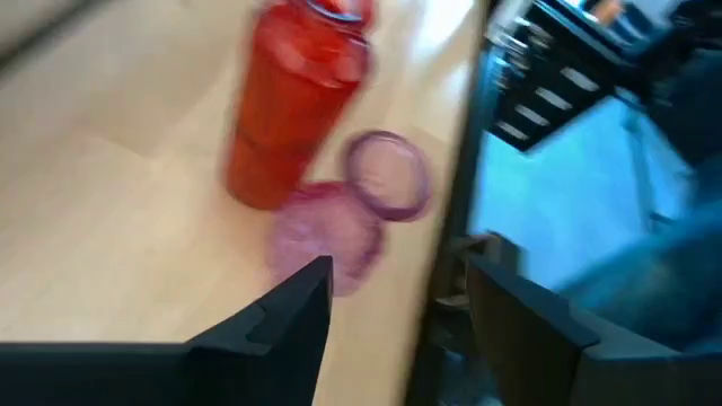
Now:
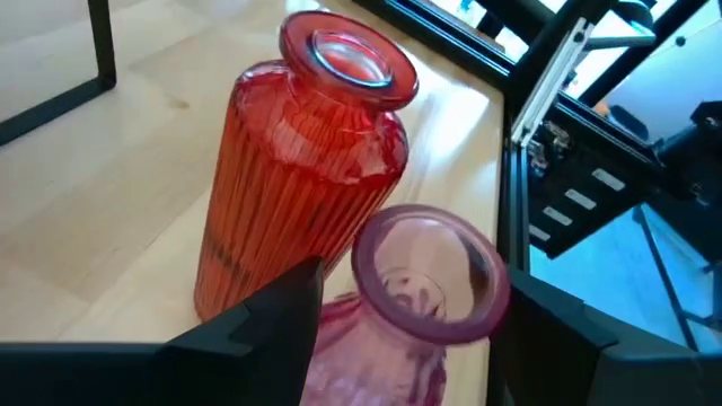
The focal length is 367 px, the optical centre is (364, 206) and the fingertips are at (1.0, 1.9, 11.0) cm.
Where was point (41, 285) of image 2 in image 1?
[109, 144]
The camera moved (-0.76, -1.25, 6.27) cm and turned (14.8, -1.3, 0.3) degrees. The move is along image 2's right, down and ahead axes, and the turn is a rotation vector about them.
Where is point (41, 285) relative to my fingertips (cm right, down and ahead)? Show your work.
In image 1: (109, 144)
Lens distortion: small
Corrected for the turn = (109, 144) rotated by (-14.8, 1.3, -0.3) degrees = (123, 241)
Disparity in x = 123 − 41 = 82 px
Pixels from centre = 123 − 364 = -241 px
Depth = (focal length × move right − pixels from centre × move ahead) ÷ disparity = (367 × (-0.76) − (-241) × 6.27) ÷ 82 = (-278.92 − (-1511.07)) ÷ 82 = 1232.15 ÷ 82 = 15.0 cm
Right of the camera ≈ -13.4 cm
Down from the camera ≈ 3.3 cm
Offset = (right, down, depth) − fingertips = (-13.4, 3.3, 15.0) − (1.0, 1.9, 11.0) = (-14.4, 1.4, 4.0) cm
Would closing now pinch that exact spot? no
